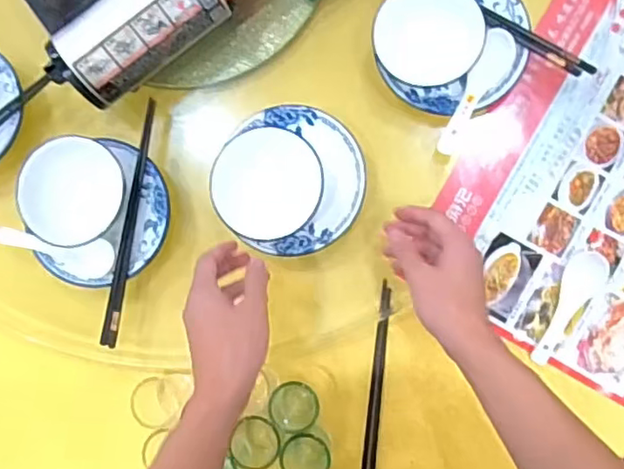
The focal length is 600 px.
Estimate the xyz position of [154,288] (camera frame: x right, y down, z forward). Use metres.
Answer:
(-0.183, 0.063, 0.702)

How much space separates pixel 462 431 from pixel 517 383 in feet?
0.685

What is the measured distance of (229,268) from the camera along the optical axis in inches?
23.29

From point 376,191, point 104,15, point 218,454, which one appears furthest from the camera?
point 376,191

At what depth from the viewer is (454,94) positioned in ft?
2.115

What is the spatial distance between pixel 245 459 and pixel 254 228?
24.9 cm

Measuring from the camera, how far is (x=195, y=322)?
52.0cm

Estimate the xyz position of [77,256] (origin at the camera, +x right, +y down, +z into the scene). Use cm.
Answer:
(-26.1, 2.4, 67.6)

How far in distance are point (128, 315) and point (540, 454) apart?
18.31 inches

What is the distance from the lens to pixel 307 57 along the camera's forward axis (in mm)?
703

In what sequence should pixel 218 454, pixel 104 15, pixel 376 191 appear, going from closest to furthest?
1. pixel 218 454
2. pixel 104 15
3. pixel 376 191

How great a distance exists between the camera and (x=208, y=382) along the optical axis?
47.0 cm

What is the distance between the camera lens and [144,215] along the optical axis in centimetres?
66.7

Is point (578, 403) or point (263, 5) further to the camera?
point (263, 5)

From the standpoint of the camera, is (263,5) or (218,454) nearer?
(218,454)

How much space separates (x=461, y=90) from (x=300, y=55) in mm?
192

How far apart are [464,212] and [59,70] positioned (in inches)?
17.88

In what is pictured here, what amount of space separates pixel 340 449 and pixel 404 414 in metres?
0.080

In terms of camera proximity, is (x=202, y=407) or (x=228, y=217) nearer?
(x=202, y=407)

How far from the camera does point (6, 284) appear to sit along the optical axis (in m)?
0.730

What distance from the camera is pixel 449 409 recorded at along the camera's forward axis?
65.3 cm

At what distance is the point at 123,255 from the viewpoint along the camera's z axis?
0.654 metres

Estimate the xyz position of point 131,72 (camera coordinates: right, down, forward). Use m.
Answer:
(-0.190, -0.170, 0.641)
